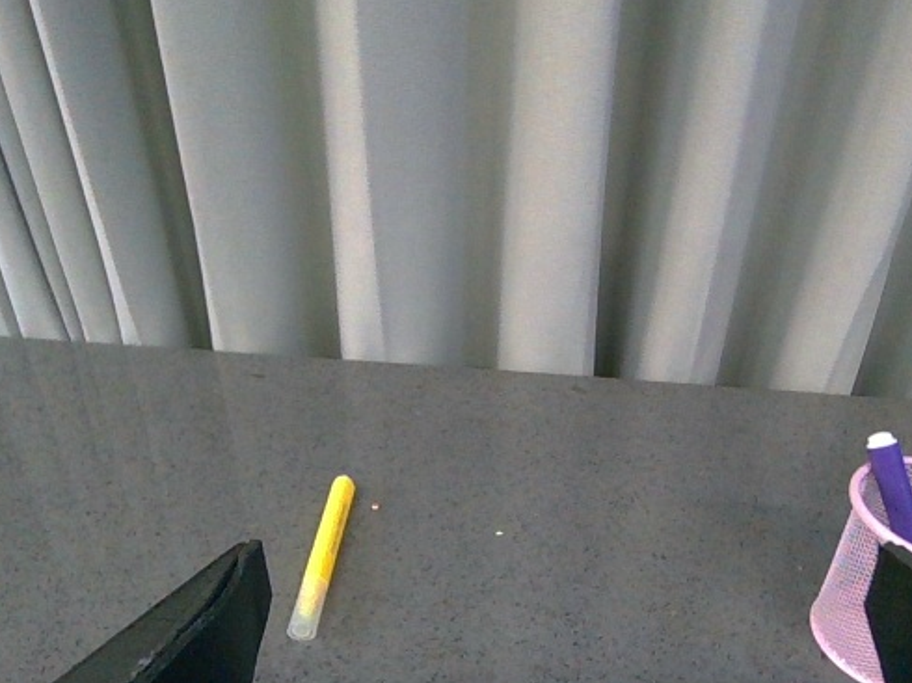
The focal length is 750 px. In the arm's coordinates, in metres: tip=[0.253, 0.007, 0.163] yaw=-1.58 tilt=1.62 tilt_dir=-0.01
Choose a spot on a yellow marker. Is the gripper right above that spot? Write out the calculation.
Yellow marker: pixel (317, 574)
Going straight down, the gripper lands: below the image
Gap right in the image ≈ -0.103 m
Gap up in the image ≈ 0.257 m
Image right, in the arm's axes = (cos(yaw), sin(yaw)) = (cos(-1.58), sin(-1.58)) = (-0.009, -1.000)
Image up, in the arm's axes = (-sin(yaw), cos(yaw)) = (1.000, -0.009)
Move = gap right · image right + gap up · image up = -0.103 · (-0.009, -1.000) + 0.257 · (1.000, -0.009) = (0.258, 0.101) m
Goal = tip + move = (0.253, 0.007) + (0.258, 0.101) = (0.511, 0.108) m
Distance to move = √(0.258² + 0.101²) = 0.277 m
Lined up (within 0.02 m)? 0.277 ≥ 0.02, so no
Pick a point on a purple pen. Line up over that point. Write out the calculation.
Purple pen: pixel (885, 451)
Going straight down, the gripper lands: below the image
Gap right in the image ≈ 0.195 m
Gap up in the image ≈ 0.246 m
Image right, in the arm's axes = (cos(yaw), sin(yaw)) = (cos(-1.58), sin(-1.58)) = (-0.009, -1.000)
Image up, in the arm's axes = (-sin(yaw), cos(yaw)) = (1.000, -0.009)
Move = gap right · image right + gap up · image up = 0.195 · (-0.009, -1.000) + 0.246 · (1.000, -0.009) = (0.244, -0.197) m
Goal = tip + move = (0.253, 0.007) + (0.244, -0.197) = (0.497, -0.190) m
Distance to move = √(0.244² + (-0.197)²) = 0.314 m
Lined up to begin with (within 0.02 m)? 0.314 ≥ 0.02, so no
